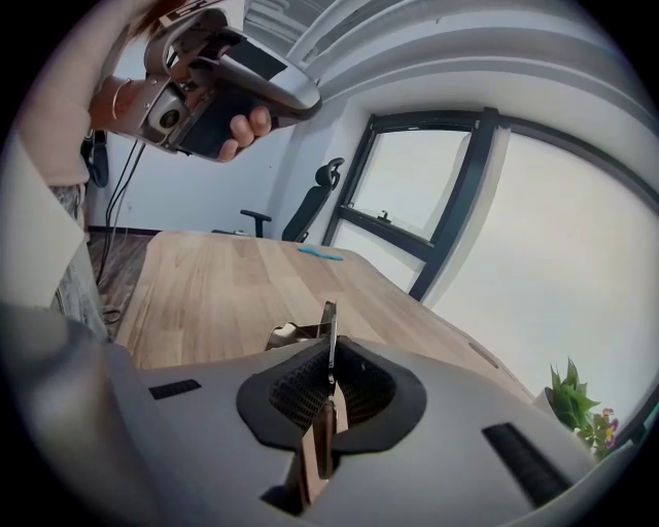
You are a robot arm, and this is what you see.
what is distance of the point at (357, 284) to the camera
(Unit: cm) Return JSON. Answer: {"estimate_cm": 46.2}
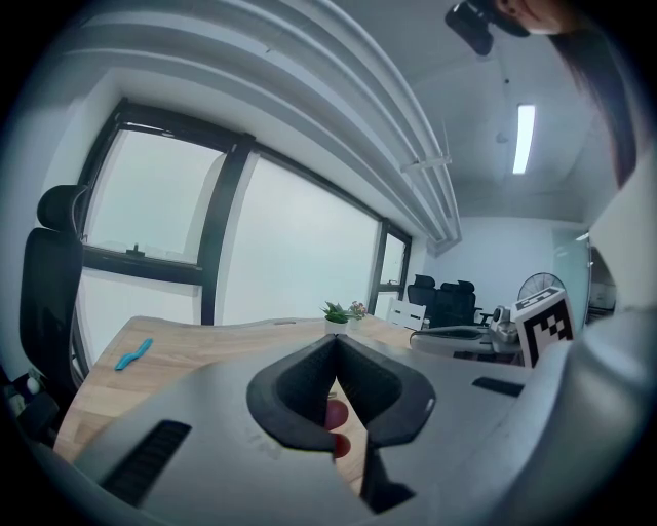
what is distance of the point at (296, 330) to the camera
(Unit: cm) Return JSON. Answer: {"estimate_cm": 69.2}
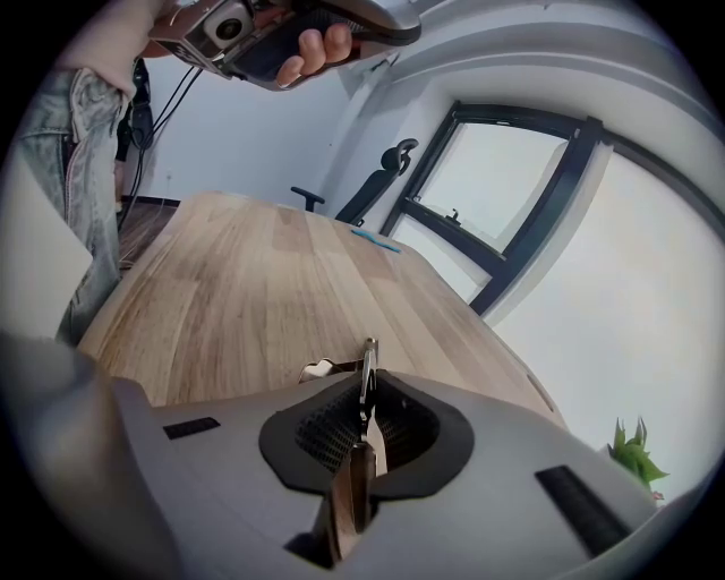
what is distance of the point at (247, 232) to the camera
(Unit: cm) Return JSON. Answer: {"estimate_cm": 25.0}
